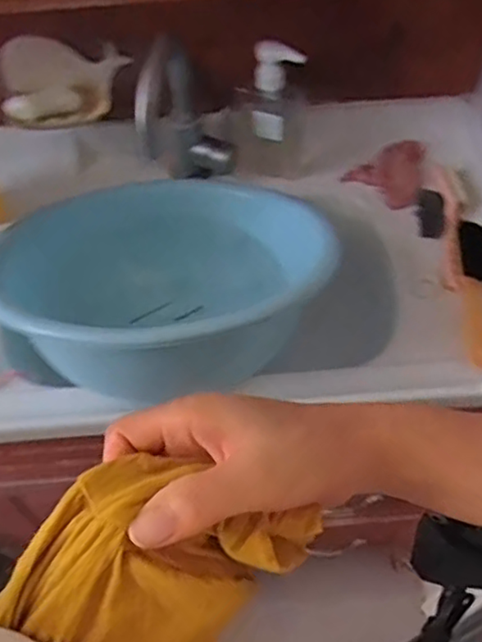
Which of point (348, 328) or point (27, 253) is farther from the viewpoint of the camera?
point (348, 328)

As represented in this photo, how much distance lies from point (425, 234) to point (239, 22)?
0.358 meters

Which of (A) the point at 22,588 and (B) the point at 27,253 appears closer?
(A) the point at 22,588

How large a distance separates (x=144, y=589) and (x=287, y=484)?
0.241 feet

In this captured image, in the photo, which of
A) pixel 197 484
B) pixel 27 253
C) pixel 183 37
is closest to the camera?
pixel 197 484

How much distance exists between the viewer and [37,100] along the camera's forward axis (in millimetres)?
853

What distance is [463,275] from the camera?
0.785m

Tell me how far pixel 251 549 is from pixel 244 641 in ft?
3.733

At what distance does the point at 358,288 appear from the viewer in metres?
0.904

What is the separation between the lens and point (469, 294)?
772mm

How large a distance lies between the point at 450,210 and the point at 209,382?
39.5 centimetres

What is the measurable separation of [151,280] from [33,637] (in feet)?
1.985

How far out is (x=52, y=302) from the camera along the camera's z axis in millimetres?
784

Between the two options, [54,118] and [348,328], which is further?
[348,328]

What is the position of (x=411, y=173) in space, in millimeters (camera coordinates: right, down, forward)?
(231, -199, 876)

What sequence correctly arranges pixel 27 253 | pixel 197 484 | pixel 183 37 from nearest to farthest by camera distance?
pixel 197 484 → pixel 27 253 → pixel 183 37

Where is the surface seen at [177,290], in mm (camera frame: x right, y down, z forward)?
(-84, -39, 844)

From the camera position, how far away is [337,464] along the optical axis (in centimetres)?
27.3

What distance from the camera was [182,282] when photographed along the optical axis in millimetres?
847

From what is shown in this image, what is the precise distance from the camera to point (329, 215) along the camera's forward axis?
90.2cm

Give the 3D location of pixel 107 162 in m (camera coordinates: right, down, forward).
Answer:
(-0.195, -0.231, 0.947)

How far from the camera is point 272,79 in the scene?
2.643ft

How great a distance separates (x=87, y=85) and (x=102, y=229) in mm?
193
